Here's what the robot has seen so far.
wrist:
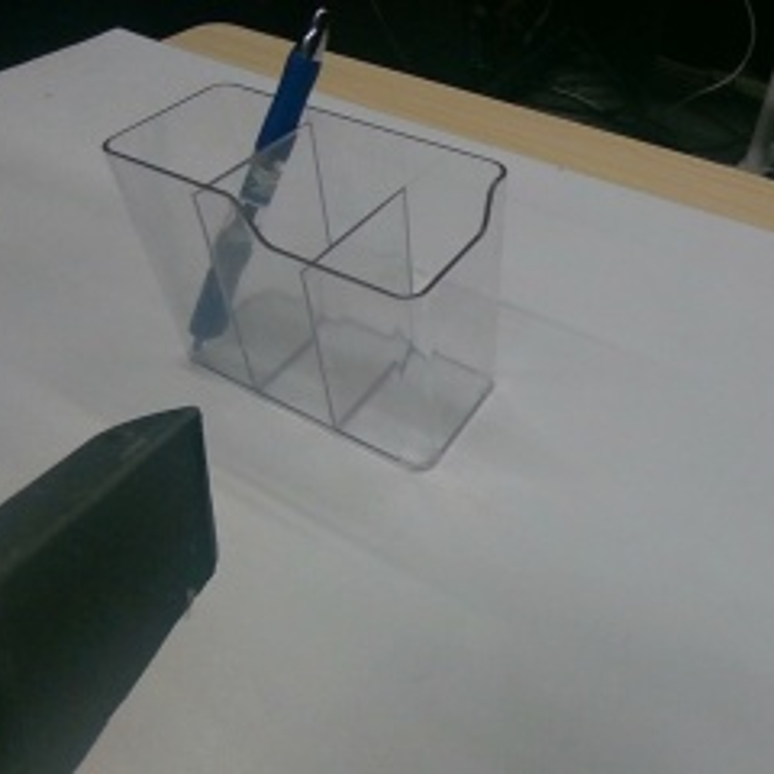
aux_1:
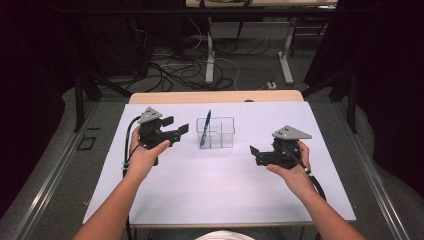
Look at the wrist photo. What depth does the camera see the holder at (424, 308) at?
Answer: 0.211 m
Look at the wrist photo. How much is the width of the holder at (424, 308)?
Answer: 0.134 m
